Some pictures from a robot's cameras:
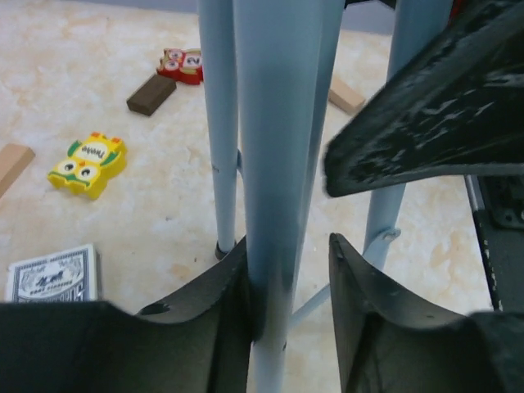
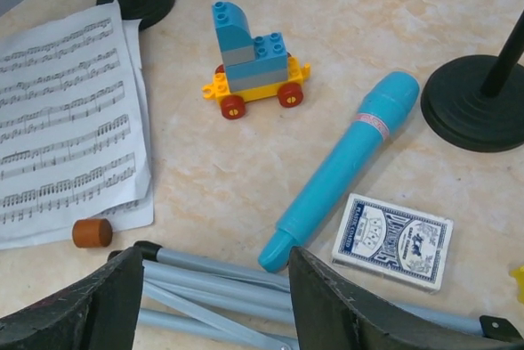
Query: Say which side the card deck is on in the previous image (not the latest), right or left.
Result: Left
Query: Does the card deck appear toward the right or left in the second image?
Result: Right
